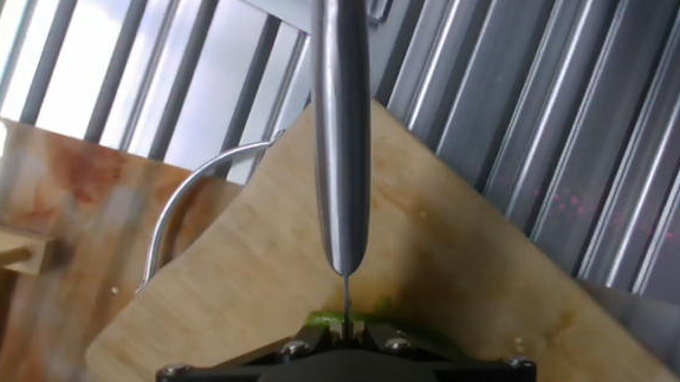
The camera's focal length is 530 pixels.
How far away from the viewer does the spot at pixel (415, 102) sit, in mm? 340 millimeters
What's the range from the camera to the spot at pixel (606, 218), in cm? 34.6 centimeters
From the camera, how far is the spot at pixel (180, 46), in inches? 13.2 inches
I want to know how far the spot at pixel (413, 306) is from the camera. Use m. 0.329 meters
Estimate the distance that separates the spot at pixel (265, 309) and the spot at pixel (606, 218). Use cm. 22.7 centimeters
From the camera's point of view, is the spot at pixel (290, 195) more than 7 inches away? Yes
